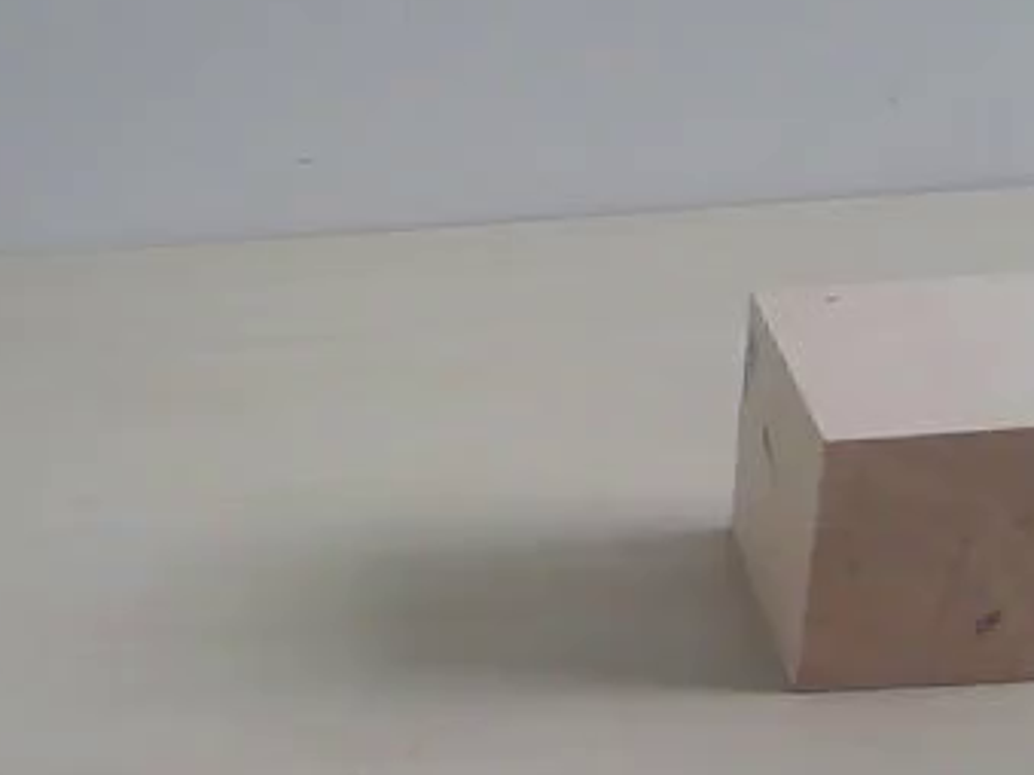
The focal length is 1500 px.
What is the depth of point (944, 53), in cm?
63.4
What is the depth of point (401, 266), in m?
0.638
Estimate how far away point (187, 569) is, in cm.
46.3
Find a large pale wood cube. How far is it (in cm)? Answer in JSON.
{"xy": [944, 437], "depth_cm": 35.2}
